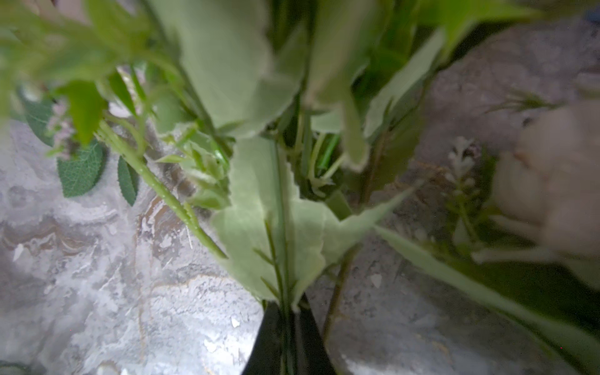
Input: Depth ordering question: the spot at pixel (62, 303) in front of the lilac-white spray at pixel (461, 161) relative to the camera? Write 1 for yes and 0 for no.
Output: 0
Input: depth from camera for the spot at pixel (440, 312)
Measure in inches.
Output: Approx. 4 in
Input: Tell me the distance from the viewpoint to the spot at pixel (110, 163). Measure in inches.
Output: Approx. 5 in
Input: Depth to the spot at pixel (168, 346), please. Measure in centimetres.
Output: Approx. 12 cm
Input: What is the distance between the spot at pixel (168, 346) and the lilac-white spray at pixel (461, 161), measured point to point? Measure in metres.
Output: Approx. 0.18 m
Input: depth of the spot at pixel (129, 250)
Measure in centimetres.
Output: Approx. 13 cm
